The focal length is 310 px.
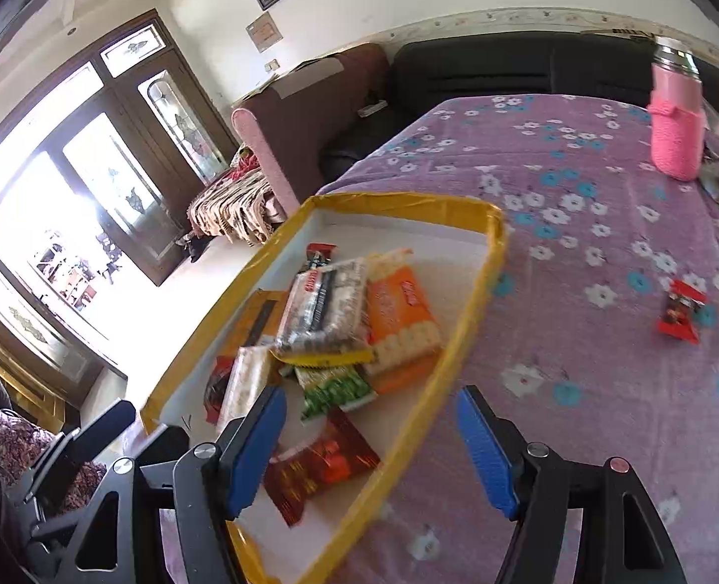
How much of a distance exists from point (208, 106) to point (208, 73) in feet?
1.251

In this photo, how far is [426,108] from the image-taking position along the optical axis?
52.75 inches

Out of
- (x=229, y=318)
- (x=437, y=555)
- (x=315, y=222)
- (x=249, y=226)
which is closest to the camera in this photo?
(x=437, y=555)

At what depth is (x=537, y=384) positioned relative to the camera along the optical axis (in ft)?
0.538

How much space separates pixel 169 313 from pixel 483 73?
2.626 meters

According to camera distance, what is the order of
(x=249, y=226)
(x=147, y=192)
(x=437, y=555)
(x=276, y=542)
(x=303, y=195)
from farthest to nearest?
(x=147, y=192) → (x=249, y=226) → (x=303, y=195) → (x=276, y=542) → (x=437, y=555)

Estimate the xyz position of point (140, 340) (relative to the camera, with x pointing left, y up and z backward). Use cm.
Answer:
(186.6, -37.8, -209.4)

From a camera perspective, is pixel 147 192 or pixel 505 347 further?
pixel 147 192

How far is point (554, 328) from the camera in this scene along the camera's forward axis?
182 millimetres

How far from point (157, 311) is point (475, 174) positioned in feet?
9.041

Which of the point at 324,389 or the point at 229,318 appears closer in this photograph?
the point at 324,389

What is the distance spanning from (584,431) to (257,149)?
1.432 metres

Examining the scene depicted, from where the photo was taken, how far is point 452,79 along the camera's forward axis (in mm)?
1168

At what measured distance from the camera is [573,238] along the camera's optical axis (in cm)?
22.0

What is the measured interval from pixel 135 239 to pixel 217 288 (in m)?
1.333

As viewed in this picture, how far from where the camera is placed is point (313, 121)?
4.108 feet

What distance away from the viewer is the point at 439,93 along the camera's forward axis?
1250 millimetres

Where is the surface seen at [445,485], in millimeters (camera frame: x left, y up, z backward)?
(-50, -112, -147)

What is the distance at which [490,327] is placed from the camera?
0.205 metres

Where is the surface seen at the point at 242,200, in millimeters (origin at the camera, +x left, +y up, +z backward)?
(731, 573, -1754)

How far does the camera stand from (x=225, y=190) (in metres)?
2.092

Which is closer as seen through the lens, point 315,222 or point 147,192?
point 315,222
